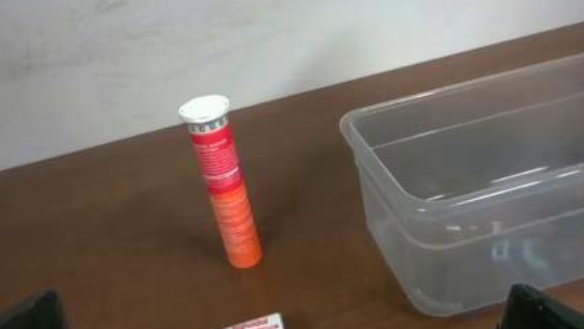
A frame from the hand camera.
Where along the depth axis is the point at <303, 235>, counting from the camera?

384 mm.

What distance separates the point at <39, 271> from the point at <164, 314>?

150 mm.

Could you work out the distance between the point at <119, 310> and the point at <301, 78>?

409 mm.

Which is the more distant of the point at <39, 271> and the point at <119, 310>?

The point at <39, 271>.

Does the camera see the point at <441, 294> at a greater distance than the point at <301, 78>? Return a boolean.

False

